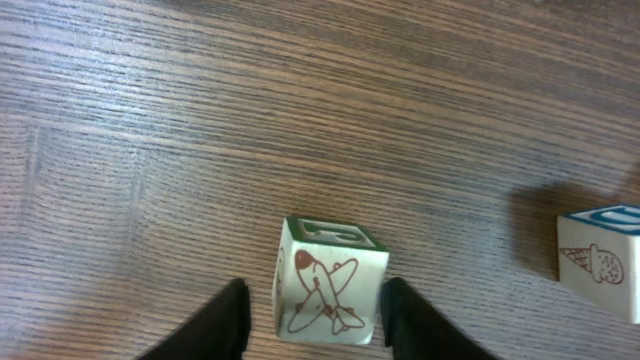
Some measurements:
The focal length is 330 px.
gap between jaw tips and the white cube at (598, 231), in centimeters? 10.0
